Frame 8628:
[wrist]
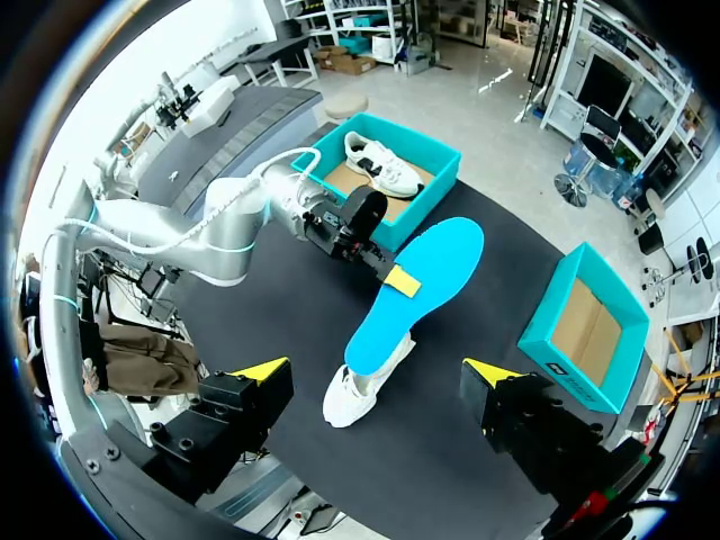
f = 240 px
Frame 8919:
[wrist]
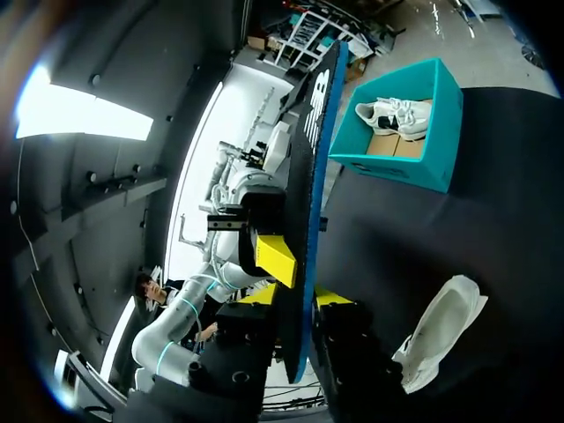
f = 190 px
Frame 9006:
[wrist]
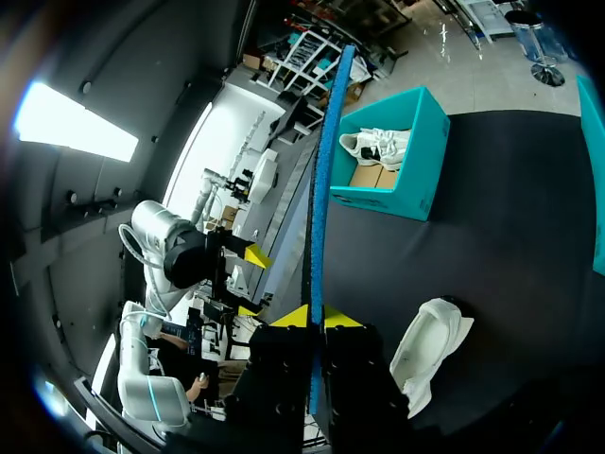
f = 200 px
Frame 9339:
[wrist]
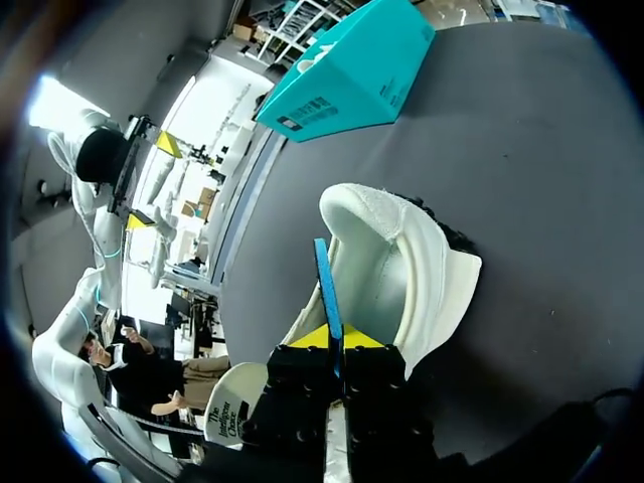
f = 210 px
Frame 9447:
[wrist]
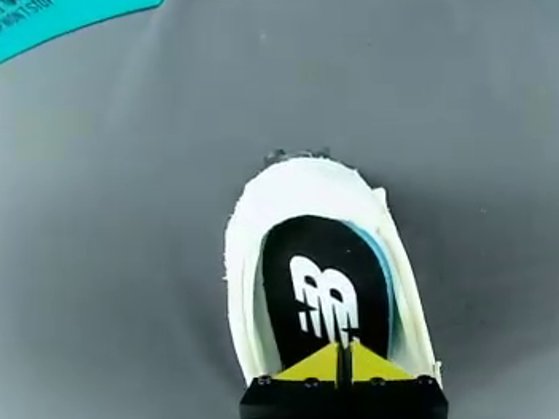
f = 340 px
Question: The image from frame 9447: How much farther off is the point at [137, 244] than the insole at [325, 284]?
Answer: The point at [137, 244] is 8.7 cm farther back.

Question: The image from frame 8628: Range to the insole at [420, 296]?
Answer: That's 29.0 cm.

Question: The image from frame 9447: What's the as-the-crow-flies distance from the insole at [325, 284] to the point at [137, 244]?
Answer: Just about 14.7 cm.

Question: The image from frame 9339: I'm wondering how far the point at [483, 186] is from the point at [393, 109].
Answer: 17.4 cm

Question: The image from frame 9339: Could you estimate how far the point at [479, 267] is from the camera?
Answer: 13.4 cm or so.

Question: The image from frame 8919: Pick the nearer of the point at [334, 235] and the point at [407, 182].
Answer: The point at [407, 182] is closest.

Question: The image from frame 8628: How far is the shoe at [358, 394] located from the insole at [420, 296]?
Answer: Around 21.1 cm, point to point.

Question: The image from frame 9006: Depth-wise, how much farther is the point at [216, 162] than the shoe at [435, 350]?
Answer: 367.9 cm, approximately.

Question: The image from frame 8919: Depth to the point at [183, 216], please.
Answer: About 177.1 cm from the camera.

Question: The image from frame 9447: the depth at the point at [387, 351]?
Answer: It's roughly 12.8 cm from the lens.

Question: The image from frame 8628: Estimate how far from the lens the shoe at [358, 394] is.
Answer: It's roughly 36.8 cm from the lens.

